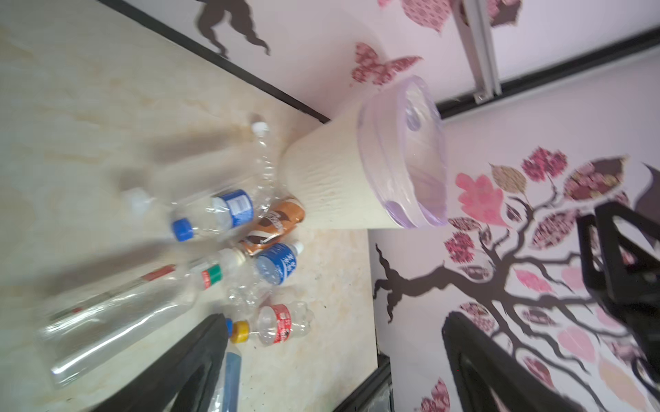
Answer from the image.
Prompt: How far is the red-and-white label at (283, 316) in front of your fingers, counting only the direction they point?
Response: 21.9 cm.

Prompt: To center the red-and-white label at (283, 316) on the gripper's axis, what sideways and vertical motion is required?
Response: Left: 8.8 cm and down: 28.0 cm.

